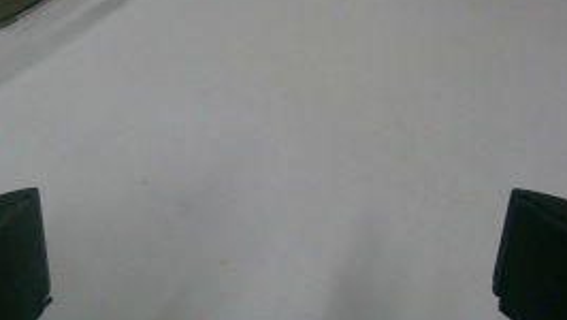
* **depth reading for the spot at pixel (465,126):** 207 millimetres.
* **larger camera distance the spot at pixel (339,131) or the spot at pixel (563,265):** The spot at pixel (339,131).
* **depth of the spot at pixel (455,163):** 191 millimetres.
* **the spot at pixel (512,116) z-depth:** 218 millimetres.
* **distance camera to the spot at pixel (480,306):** 149 millimetres.
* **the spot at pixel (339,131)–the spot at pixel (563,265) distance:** 120 millimetres.
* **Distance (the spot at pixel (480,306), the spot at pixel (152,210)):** 107 millimetres.
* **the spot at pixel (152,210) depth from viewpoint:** 148 millimetres.
